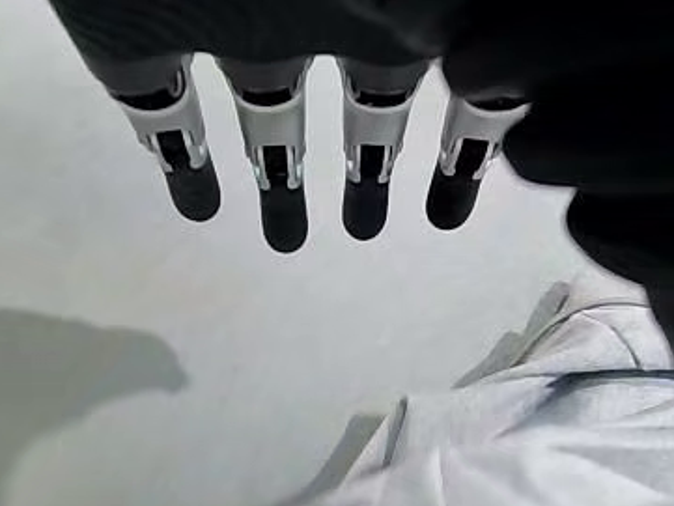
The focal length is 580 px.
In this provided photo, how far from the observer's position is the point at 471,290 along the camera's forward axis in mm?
343

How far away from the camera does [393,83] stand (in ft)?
0.388

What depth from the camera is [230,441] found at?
270 mm

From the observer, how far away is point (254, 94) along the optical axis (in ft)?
0.406

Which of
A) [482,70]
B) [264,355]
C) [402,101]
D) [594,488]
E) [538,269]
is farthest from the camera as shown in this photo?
[538,269]

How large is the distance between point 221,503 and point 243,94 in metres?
0.208

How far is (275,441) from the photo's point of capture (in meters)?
0.281

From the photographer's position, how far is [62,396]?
9.08 inches

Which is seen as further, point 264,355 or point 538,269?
point 538,269

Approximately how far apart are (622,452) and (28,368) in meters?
0.241

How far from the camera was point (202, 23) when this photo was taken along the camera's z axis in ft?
0.251

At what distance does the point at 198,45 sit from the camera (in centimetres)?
8.1

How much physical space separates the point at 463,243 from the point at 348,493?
16.2 cm

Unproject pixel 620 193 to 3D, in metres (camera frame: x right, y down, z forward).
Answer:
(0.030, -0.006, 0.064)

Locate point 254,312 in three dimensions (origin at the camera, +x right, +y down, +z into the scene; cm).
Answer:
(-4.0, 2.9, 28.1)

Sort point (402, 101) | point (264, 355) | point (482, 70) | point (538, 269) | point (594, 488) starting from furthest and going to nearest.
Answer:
point (538, 269) → point (264, 355) → point (594, 488) → point (402, 101) → point (482, 70)

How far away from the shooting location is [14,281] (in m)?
0.222

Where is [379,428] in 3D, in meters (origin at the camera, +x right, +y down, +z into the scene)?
(0.021, 0.088, 0.287)

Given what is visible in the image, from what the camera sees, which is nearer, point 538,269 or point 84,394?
point 84,394

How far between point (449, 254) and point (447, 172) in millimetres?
186

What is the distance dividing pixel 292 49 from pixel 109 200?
183 mm

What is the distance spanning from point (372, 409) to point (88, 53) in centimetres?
25.5
